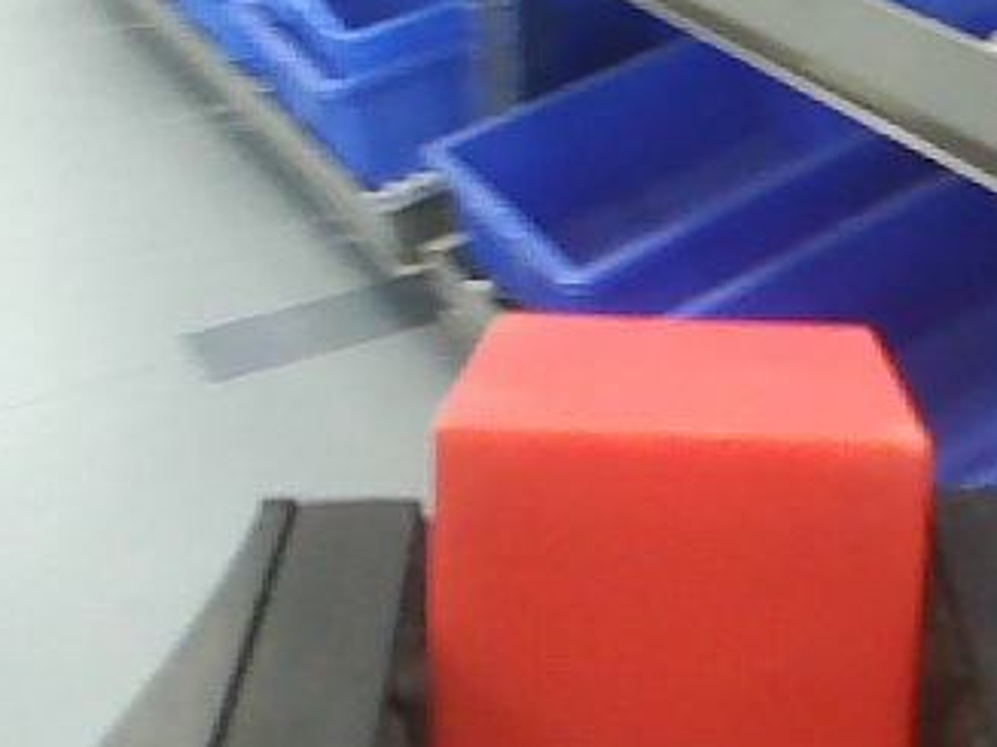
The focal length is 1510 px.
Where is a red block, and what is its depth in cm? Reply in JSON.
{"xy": [678, 528], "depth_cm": 10.6}
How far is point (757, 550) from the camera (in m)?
0.11
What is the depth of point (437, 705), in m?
0.11
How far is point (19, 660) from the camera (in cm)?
154.8
